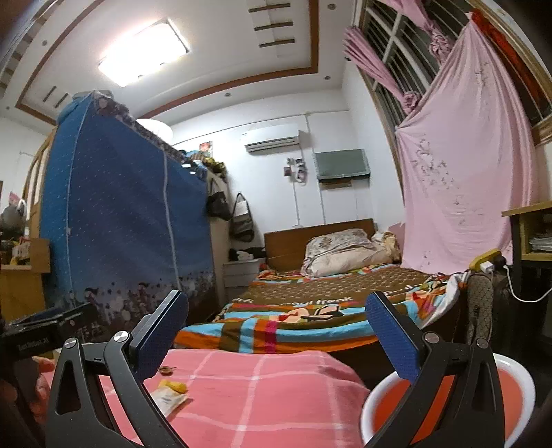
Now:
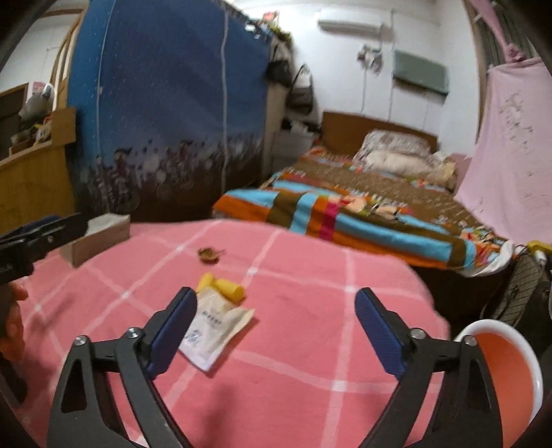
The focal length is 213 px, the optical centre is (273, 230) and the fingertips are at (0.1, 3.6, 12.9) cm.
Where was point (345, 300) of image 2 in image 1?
[250, 384]
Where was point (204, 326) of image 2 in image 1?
[161, 402]
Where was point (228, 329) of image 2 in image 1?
[175, 403]
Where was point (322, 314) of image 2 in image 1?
[233, 393]
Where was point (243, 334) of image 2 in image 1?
[183, 406]
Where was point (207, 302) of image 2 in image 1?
[163, 393]
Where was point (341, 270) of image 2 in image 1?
[252, 368]
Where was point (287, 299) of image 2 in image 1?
[211, 388]
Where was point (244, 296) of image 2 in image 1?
[187, 389]
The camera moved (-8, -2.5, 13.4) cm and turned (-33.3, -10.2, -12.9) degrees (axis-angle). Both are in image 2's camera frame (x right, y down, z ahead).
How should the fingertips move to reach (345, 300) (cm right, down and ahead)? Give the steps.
Match in image 1: (250, 384)
Lens distortion: too large to triangulate
Depth by eye ~ 18.8 cm
Right of the camera ~ 6.9 cm
Down from the camera ~ 6.8 cm
Offset = (right, down, depth) - fingertips = (6.9, 6.8, 18.8) - (0.1, 3.6, 12.9) = (6.8, 3.2, 5.9) cm
Between the fingers? no
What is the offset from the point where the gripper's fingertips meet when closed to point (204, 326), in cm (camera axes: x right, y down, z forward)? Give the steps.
Match in image 1: (161, 402)
Lens distortion: too large to triangulate
Depth by eye ~ 15.0 cm
Right of the camera ~ -5.5 cm
Down from the camera ~ 7.6 cm
Offset = (right, down, depth) - fingertips = (-5.5, 7.6, 15.0) - (0.1, 3.6, 12.9) = (-5.6, 4.0, 2.1) cm
Between the fingers? no
